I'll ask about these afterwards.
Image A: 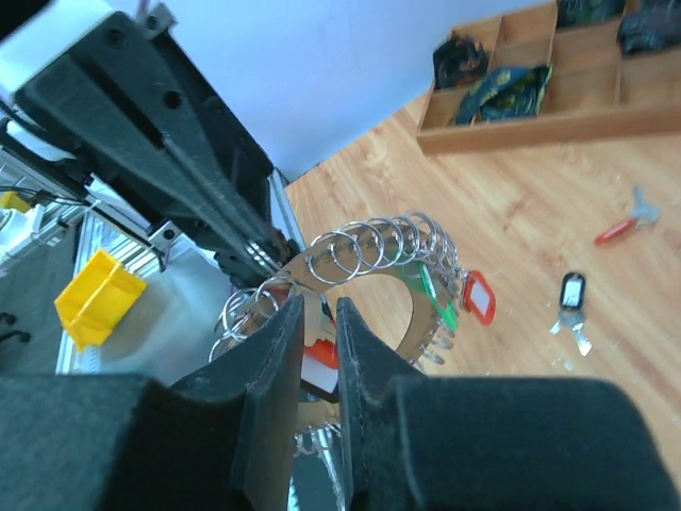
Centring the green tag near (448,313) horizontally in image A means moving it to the left.
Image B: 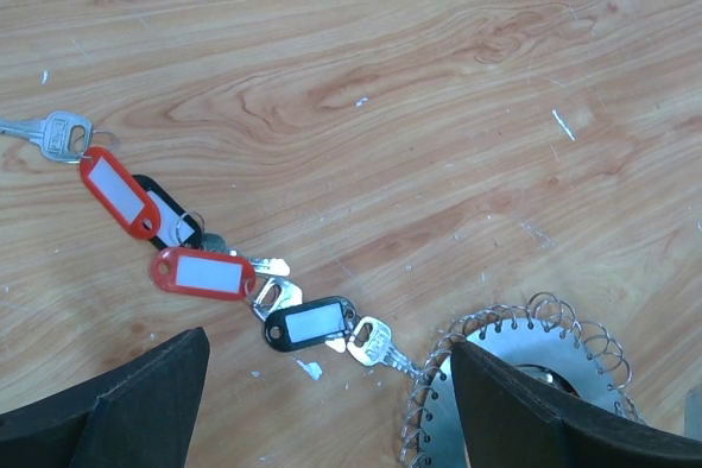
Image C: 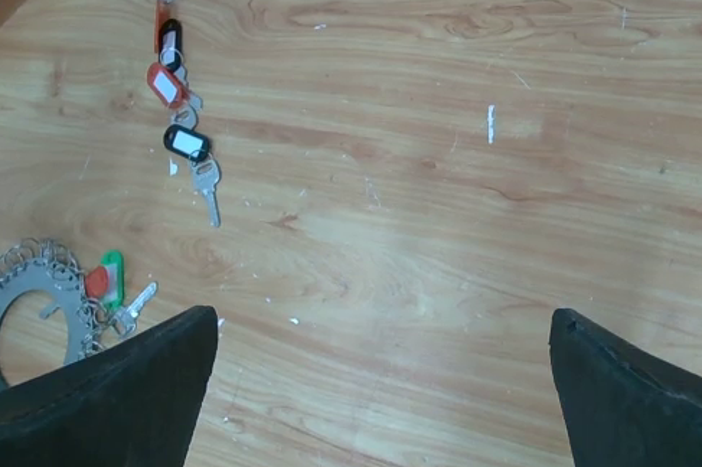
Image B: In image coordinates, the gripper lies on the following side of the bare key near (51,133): right.
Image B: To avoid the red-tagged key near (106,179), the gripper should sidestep right.
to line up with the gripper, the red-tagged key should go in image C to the right.
